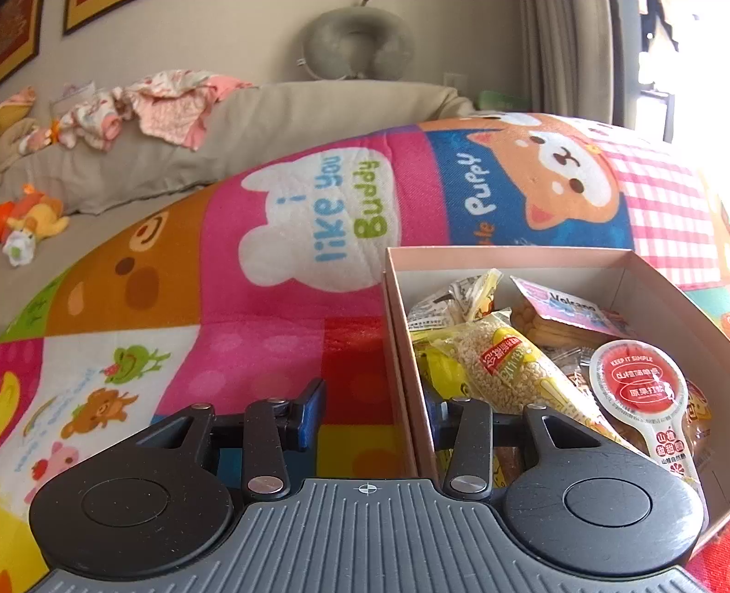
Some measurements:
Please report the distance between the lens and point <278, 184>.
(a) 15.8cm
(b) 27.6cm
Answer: b
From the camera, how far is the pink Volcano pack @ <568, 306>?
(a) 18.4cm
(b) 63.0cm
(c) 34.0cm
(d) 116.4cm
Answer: a
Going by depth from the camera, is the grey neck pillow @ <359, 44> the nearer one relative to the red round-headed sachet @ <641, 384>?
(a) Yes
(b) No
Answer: b
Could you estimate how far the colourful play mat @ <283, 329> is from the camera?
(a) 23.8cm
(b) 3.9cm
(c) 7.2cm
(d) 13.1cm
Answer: a
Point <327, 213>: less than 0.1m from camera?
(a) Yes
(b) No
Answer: b
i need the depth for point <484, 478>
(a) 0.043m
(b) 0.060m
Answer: b
